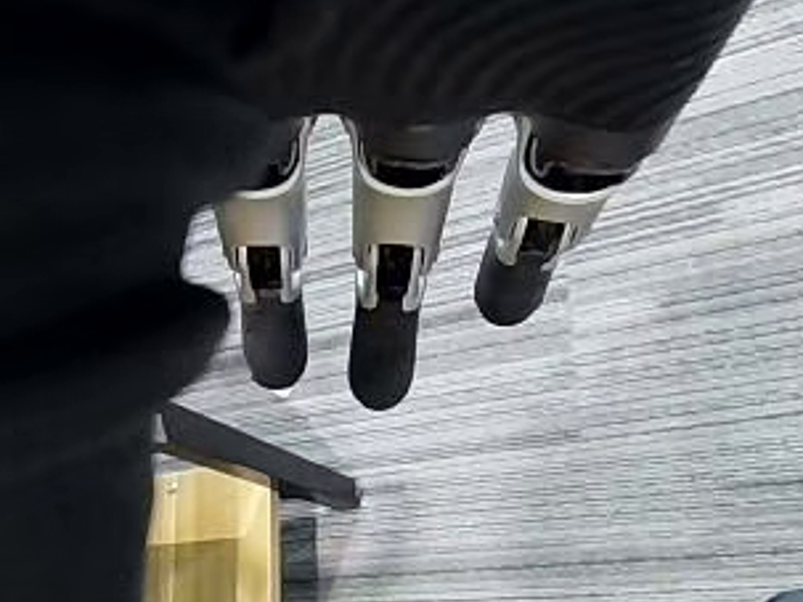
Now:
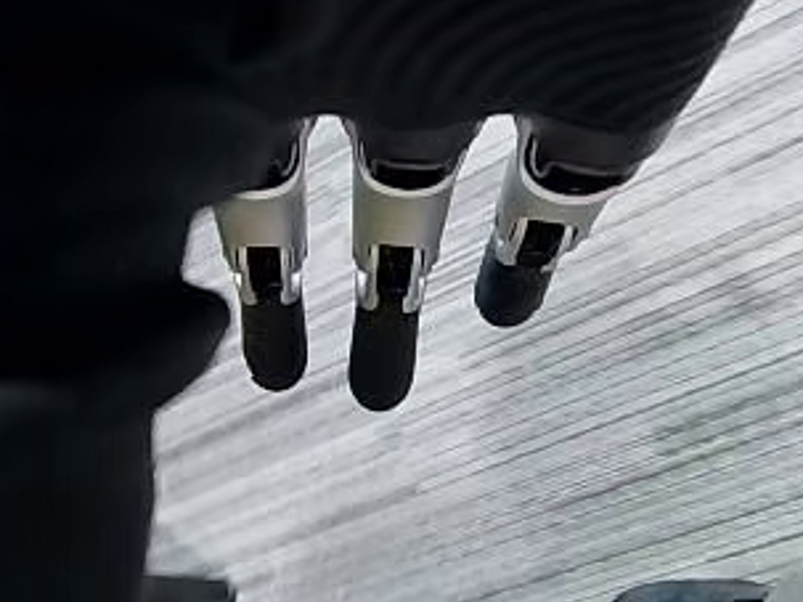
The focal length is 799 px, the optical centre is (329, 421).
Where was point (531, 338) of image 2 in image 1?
[747, 303]
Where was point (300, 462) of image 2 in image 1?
[457, 380]
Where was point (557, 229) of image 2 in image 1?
on the gripper
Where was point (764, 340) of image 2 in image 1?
out of view
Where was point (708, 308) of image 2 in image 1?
out of view
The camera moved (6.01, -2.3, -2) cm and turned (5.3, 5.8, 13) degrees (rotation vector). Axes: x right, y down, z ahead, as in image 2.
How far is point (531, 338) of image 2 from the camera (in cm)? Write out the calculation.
Match in image 1: (747, 303)
Lens distortion: small
With the camera's turn undone = (747, 303) rotated by (-5.3, -5.8, -13) degrees = (618, 304)
Shift in x = 618 − 531 = 87 px
Pixels from centre = 618 − 329 = 289 px
Depth = (focal length × move right − pixels from centre × move ahead) / shift = (799 × 6.01 − 289 × (-2)) / 87 = (4801.99 − (-578)) / 87 = 5379.99 / 87 = 61.8 cm
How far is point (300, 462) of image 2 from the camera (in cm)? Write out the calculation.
Match in image 1: (457, 380)
Lens distortion: small
With the camera's turn undone = (457, 380) rotated by (-5.3, -5.8, -13) degrees = (372, 435)
Shift in x = 372 − 300 = 72 px
Pixels from centre = 372 − 329 = 43 px
Depth = (focal length × move right − pixels from centre × move ahead) / shift = (799 × 6.01 − 43 × (-2)) / 72 = (4801.99 − (-86)) / 72 = 4887.99 / 72 = 67.9 cm
